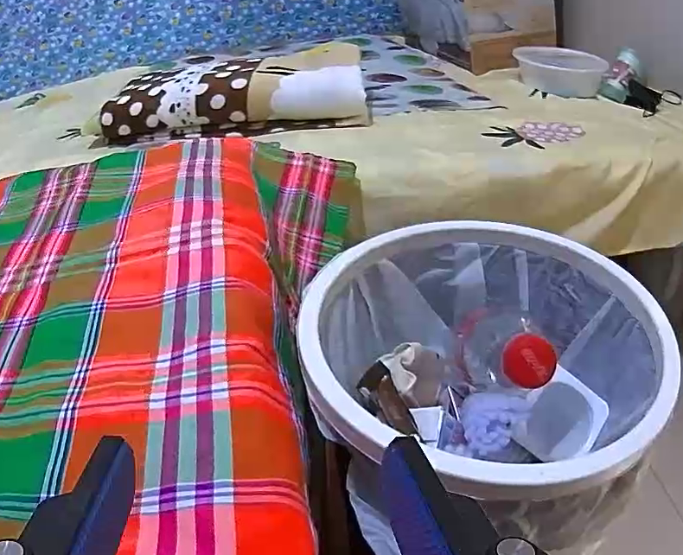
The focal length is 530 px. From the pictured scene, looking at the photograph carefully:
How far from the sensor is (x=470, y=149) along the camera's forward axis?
770 millimetres

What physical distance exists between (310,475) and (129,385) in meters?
0.111

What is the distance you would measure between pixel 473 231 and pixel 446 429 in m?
0.165

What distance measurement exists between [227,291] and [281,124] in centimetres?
61.2

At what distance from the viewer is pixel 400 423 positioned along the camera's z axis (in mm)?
316

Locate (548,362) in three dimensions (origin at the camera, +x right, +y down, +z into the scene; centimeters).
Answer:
(11.7, 4.5, 28.1)

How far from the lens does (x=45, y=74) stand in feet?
4.389

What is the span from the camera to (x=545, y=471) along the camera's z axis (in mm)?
218

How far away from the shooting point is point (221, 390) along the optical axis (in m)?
0.266

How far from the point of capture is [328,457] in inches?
11.29

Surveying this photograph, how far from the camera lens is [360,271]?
1.245 feet

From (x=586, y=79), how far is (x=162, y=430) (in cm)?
113.5

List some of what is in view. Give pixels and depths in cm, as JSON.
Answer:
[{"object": "trash bin", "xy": [658, 349], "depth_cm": 28.9}, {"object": "small bottle", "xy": [622, 72], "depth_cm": 100.4}, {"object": "small white tray", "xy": [563, 417], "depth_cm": 33.6}, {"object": "plastic bowl", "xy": [559, 68], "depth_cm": 102.4}]

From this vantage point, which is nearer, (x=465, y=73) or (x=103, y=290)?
(x=103, y=290)

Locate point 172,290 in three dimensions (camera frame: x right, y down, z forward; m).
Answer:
(-0.113, 0.008, 0.345)

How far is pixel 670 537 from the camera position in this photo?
0.652 metres

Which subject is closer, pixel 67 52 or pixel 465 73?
pixel 465 73
